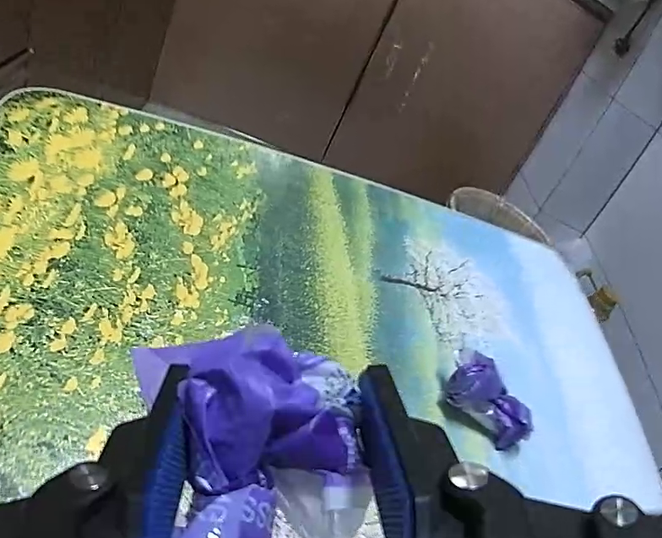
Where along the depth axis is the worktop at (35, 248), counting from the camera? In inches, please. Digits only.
11
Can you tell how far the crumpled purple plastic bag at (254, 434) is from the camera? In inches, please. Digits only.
4
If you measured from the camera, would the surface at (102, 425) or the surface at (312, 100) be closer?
surface at (102, 425)
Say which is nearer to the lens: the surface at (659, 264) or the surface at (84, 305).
surface at (84, 305)
